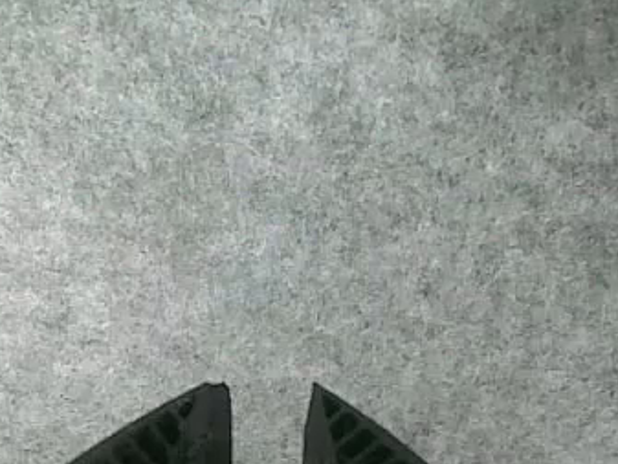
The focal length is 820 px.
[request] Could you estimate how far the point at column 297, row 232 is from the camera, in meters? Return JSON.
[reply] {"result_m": 0.221}
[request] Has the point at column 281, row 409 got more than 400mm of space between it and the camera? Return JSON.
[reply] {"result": false}
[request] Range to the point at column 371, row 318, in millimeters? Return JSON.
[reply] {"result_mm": 230}
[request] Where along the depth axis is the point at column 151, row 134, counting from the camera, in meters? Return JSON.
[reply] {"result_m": 0.213}
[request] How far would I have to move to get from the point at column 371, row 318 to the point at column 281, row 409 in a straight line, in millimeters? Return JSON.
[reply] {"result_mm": 38}
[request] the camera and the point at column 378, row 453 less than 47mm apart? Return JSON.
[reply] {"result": false}
